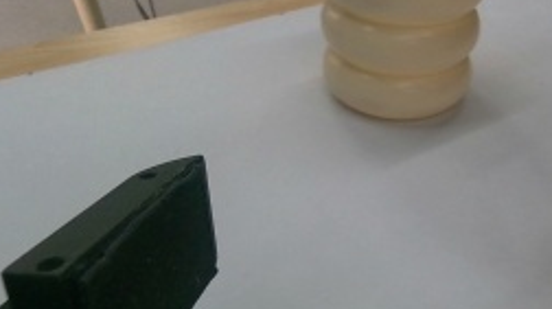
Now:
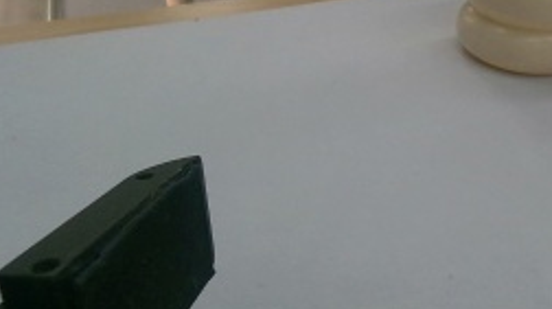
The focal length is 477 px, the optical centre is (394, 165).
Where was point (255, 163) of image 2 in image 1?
hidden
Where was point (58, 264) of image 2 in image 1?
on the gripper
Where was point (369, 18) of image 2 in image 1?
[239, 56]
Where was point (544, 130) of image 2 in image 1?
[408, 193]
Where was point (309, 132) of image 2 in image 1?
hidden
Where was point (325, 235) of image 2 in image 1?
out of view
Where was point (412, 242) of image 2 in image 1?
out of view
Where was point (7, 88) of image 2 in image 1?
out of view
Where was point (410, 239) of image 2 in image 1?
out of view
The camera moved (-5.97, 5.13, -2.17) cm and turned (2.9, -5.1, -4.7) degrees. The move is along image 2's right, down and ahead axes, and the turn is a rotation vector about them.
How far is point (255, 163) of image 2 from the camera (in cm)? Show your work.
Same point in image 1: hidden, so can't triangulate
Depth ≈ 24.3 cm
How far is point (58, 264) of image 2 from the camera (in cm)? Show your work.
Same point in image 1: it moves with the camera, so can't triangulate
Depth ≈ 5.7 cm
